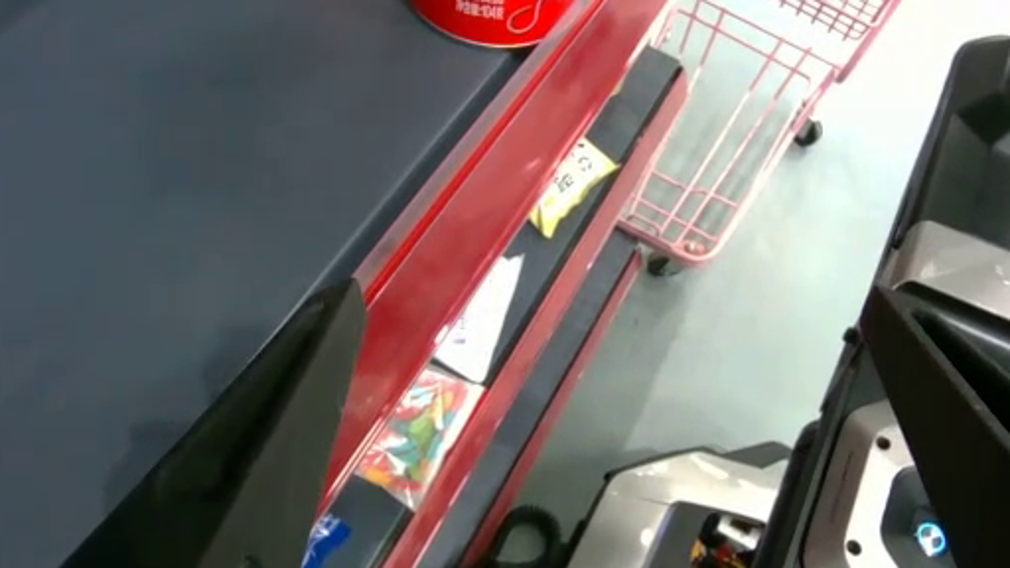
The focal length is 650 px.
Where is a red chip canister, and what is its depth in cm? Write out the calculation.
Location: (498, 6)
Opposite edges: (415, 7), (567, 7)
Apparent span = 567 − 415 = 152 px
Physical span ≈ 5.5 cm
Distance = focal length × physical span / apparent span = 650 × 5.5 / 152 = 23.5 cm
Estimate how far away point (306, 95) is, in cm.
21.2
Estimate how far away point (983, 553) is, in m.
0.093
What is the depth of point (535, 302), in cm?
65.5
